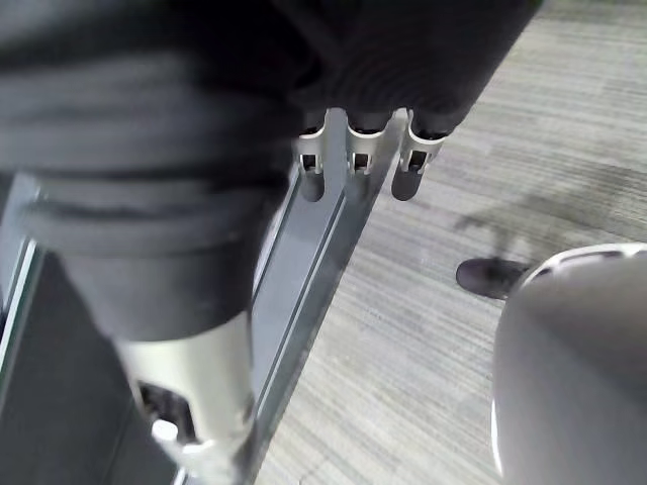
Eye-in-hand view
camera depth of the surface at 476,308: 55.1 cm
camera depth of the surface at 302,327: 66.2 cm
camera depth of the surface at 203,428: 7.3 cm
camera depth of the surface at 181,353: 6.3 cm
camera depth of the surface at 468,334: 54.9 cm
camera depth of the surface at 606,326: 14.7 cm
camera-to-surface at 337,75 distance: 6.0 cm
straight-line distance the surface at 468,334 to the surface at 203,428: 57.3 cm
